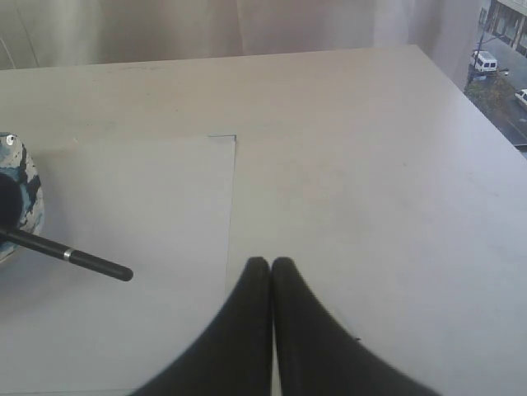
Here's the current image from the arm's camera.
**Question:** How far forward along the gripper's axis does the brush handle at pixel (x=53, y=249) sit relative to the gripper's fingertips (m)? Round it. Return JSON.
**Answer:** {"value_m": 0.15}

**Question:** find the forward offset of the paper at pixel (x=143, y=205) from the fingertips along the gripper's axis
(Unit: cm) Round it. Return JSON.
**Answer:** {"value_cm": 26}

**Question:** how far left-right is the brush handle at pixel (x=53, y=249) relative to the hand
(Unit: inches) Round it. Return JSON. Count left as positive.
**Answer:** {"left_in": 6}

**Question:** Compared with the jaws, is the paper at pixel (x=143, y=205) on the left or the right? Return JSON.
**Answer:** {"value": "left"}

